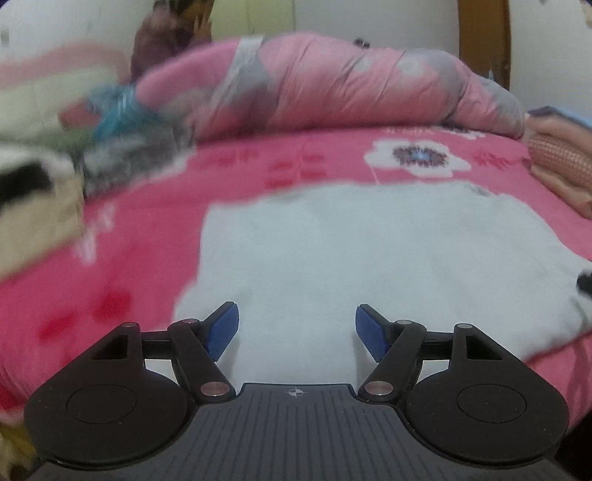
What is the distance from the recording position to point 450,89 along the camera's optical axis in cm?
65.7

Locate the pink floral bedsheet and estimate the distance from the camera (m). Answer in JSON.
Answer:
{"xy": [148, 229], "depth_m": 0.320}

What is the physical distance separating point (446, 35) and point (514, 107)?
193.2cm

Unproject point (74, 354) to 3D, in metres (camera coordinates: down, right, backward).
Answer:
(0.092, -0.186, -0.162)

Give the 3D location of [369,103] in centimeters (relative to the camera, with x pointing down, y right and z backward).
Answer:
(-35.7, 18.2, -62.5)

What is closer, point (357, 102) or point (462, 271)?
point (462, 271)

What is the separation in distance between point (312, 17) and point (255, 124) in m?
2.08

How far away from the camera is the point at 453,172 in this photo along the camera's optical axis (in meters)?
0.46

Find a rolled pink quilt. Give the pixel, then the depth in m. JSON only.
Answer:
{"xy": [333, 85], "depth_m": 0.591}

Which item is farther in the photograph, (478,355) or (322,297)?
(322,297)

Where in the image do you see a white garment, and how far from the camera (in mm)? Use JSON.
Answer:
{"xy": [370, 252], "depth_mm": 253}

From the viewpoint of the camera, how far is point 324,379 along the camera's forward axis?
0.507 ft

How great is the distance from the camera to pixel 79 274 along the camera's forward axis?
0.801 feet

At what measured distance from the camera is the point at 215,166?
1.693 ft

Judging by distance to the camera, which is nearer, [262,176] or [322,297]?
[322,297]

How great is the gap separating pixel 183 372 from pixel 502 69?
2397mm

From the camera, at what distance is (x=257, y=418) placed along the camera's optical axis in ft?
0.17

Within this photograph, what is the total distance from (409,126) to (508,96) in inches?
21.06

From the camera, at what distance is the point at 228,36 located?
162.2 centimetres

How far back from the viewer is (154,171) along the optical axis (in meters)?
0.53
